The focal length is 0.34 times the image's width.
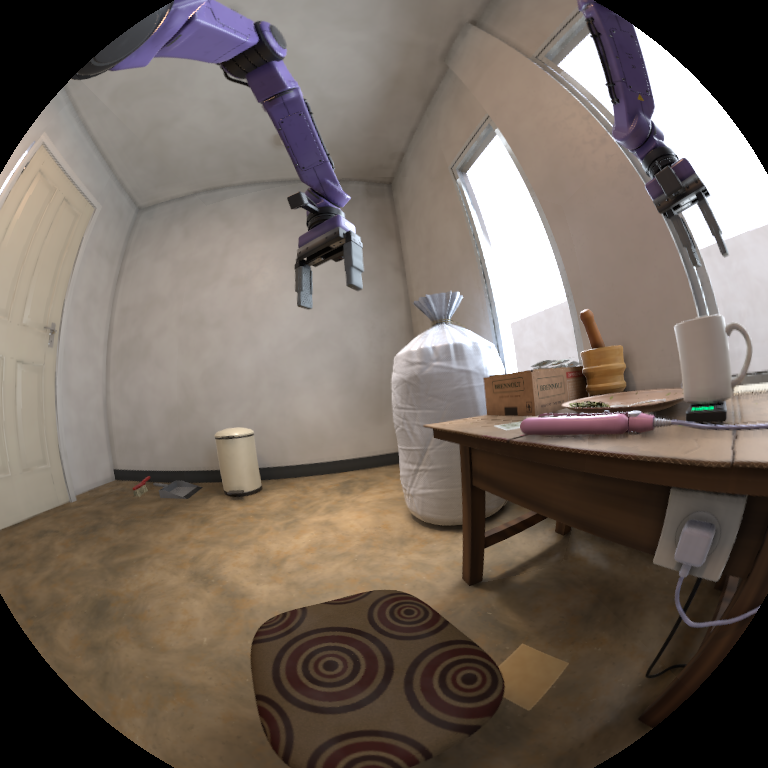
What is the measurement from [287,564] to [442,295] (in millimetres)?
1076

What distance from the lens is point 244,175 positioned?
156.1 centimetres

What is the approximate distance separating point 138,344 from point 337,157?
2201 mm

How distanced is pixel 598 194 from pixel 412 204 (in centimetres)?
157.1

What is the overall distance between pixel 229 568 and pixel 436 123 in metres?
2.482

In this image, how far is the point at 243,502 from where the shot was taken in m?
1.161

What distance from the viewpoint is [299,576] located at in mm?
582

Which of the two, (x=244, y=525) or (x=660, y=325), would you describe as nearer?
(x=660, y=325)

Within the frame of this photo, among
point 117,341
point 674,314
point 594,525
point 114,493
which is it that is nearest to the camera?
point 594,525

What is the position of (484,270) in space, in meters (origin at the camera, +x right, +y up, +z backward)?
(0.455, 0.514, -1.060)

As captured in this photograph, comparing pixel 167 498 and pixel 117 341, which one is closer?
pixel 167 498

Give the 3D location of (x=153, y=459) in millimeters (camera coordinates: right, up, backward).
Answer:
(-1706, -559, -1366)

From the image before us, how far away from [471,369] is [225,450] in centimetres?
130.4

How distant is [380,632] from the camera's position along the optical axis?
0.189 m

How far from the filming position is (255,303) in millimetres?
1667

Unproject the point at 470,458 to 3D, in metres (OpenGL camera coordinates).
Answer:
(0.177, -0.153, -0.506)

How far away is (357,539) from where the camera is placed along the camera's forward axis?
0.808 metres

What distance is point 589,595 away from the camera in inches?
12.34

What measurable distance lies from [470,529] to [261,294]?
6.119 ft

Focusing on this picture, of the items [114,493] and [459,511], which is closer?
[459,511]

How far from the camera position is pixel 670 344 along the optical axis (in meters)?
0.331

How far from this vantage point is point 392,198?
6.640 ft

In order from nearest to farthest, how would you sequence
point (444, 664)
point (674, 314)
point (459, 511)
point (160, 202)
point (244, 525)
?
point (444, 664) < point (674, 314) < point (459, 511) < point (244, 525) < point (160, 202)
